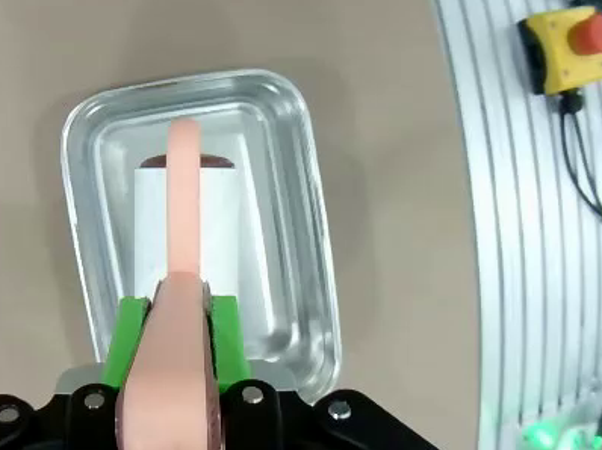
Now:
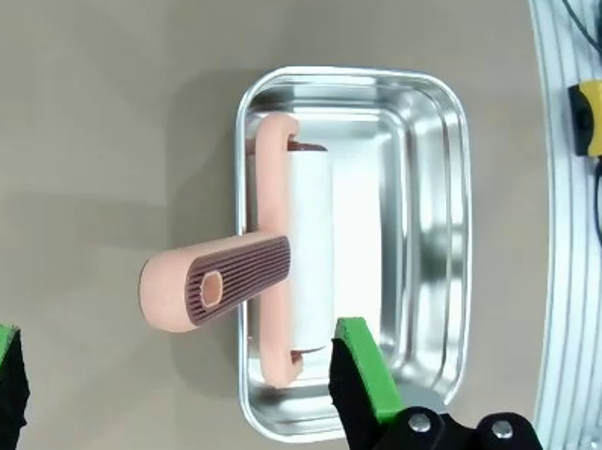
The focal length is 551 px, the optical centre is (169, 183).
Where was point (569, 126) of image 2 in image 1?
[522, 63]
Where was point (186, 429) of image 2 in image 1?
hidden
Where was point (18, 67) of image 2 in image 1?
out of view
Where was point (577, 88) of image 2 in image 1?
[525, 22]
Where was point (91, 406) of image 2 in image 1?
hidden
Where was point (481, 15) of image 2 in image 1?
out of view
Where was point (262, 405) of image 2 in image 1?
hidden
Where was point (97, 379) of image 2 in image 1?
[10, 385]
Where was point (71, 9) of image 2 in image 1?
out of view
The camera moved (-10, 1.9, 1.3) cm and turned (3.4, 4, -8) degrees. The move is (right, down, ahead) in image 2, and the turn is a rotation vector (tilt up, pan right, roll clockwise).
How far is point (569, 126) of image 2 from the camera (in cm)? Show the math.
Match in image 1: (522, 63)
Lens distortion: too large to triangulate
Depth ≈ 49.4 cm
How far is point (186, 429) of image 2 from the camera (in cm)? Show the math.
Match in image 1: hidden, so can't triangulate
Depth ≈ 29.9 cm
